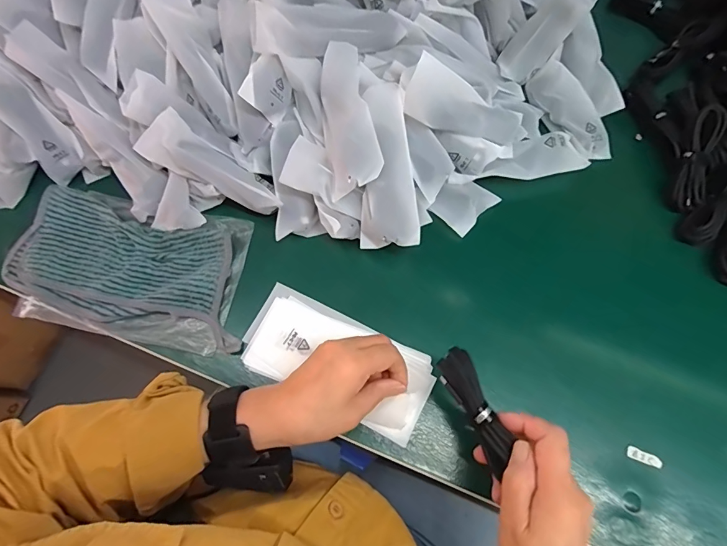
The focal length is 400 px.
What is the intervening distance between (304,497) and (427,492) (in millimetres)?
204

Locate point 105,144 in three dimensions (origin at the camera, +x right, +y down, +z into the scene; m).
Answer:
(-0.277, -0.138, 0.434)

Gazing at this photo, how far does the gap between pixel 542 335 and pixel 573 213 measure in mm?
135

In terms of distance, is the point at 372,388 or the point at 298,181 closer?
the point at 372,388

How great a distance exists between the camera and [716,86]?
17.91 inches

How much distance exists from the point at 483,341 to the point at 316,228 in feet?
0.698

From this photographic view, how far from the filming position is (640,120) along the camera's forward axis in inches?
18.87

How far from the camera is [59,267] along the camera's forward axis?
1.389 feet

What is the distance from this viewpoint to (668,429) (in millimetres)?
364

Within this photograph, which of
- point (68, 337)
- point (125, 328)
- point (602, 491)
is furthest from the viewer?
point (68, 337)

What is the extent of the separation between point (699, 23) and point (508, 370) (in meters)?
0.491

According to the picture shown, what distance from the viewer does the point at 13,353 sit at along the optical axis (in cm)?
104.2

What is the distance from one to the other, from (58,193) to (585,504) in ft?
1.834

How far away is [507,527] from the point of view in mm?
266

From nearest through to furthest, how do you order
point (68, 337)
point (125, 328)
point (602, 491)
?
1. point (602, 491)
2. point (125, 328)
3. point (68, 337)

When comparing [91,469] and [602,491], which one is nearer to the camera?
[91,469]

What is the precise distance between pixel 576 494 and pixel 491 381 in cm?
14.8

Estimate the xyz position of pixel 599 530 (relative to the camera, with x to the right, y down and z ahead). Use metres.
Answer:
(0.197, 0.214, 0.337)

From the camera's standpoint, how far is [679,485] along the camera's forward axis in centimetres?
35.0

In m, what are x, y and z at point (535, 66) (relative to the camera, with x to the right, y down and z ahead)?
(0.196, -0.235, 0.462)

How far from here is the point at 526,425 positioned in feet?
0.966

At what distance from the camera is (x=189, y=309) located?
404mm

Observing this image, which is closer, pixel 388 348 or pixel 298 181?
pixel 388 348
